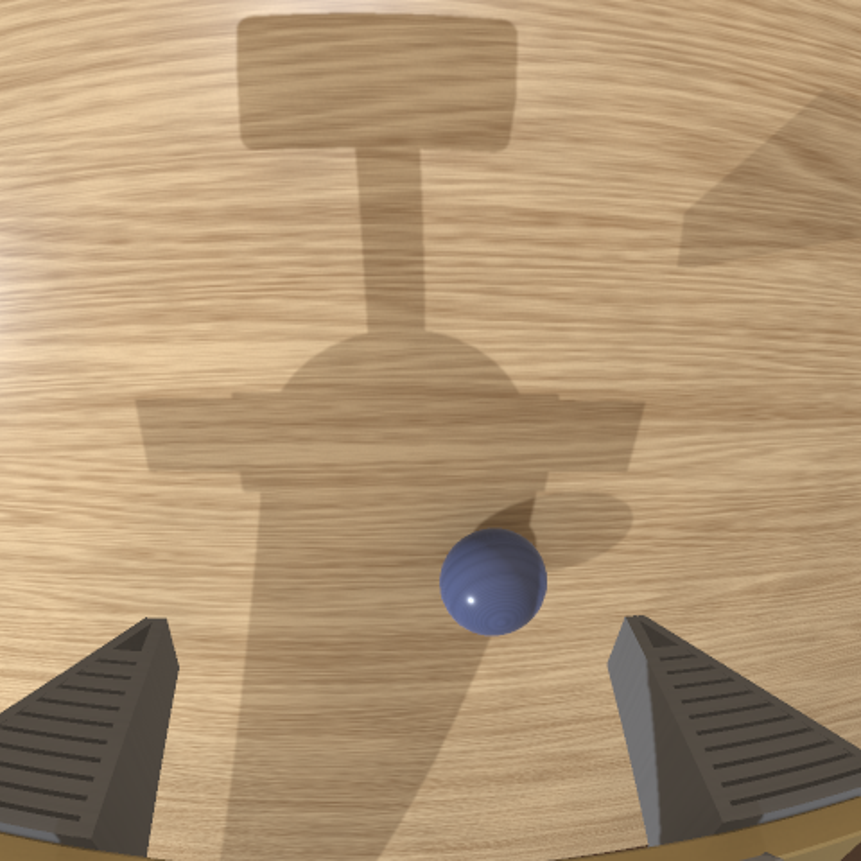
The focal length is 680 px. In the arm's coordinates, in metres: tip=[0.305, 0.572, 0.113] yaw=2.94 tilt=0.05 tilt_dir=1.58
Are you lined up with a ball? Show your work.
Ball: pixel (494, 582)
Spot straight below the gripper: (379, 376)
Offset right in the image ≈ 0.033 m
Offset up in the image ≈ -0.050 m
Image right, in the arm's axes = (cos(yaw), sin(yaw)) = (cos(2.94), sin(2.94)) = (-0.980, 0.200)
Image up, in the arm's axes = (-sin(yaw), cos(yaw)) = (-0.200, -0.980)
Move = offset right · image right + offset up · image up = 0.033 · (-0.980, 0.200) + (-0.050) · (-0.200, -0.980) = (-0.022, 0.056) m
Goal = tip + move = (0.305, 0.572) + (-0.022, 0.056) = (0.283, 0.628) m
Distance to move = √((-0.022)² + 0.056²) = 0.060 m
Lined up (within 0.02 m)? 0.060 ≥ 0.02, so no
